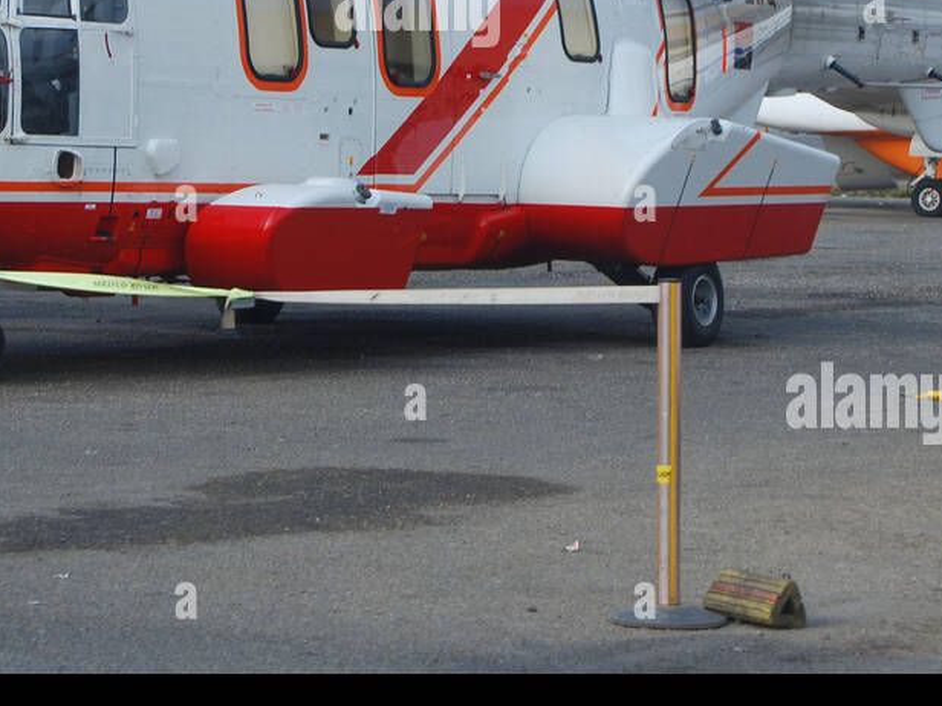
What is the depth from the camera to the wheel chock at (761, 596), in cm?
658.2
